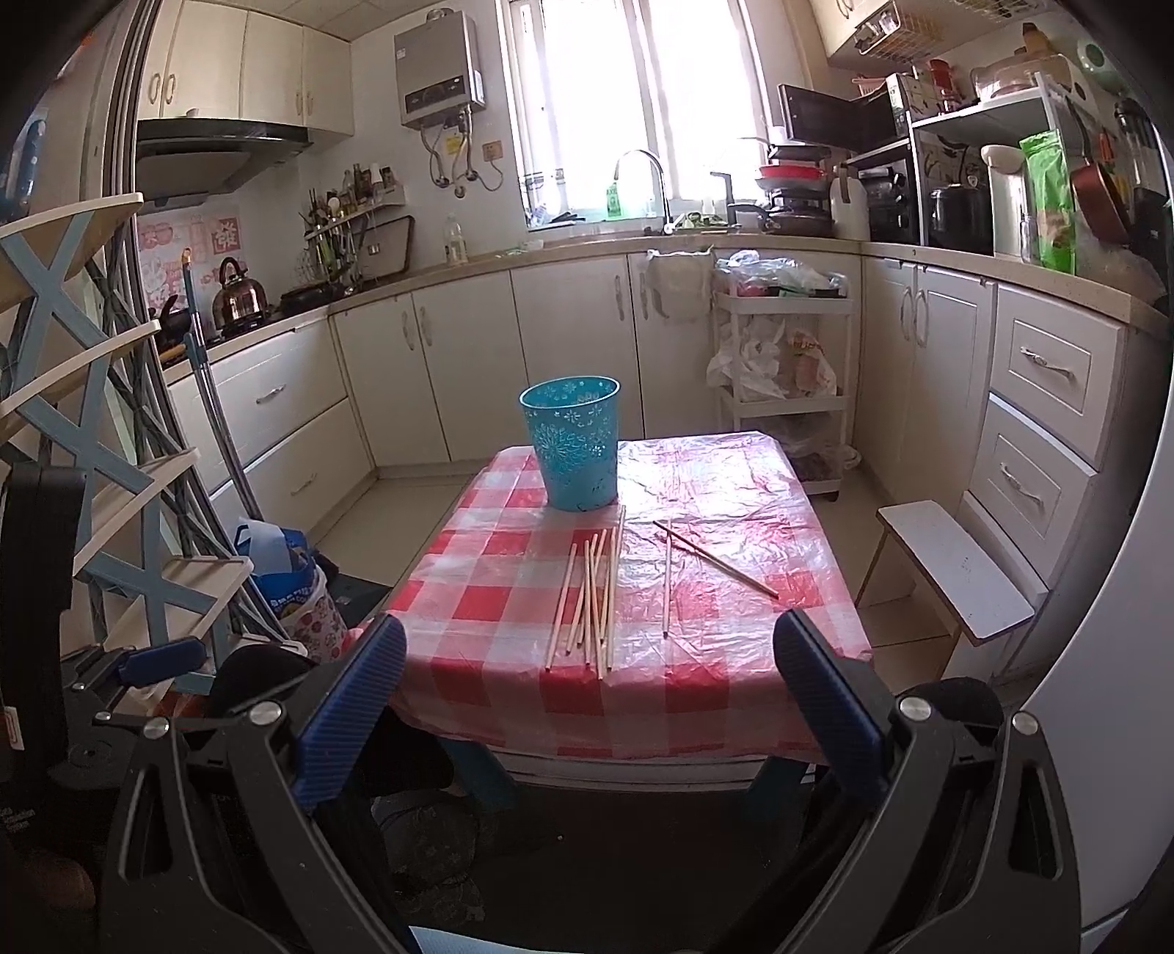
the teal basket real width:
11cm.
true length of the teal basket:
20cm.
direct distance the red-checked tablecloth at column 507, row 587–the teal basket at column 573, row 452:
19cm.
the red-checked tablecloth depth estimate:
50cm.
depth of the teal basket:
57cm.
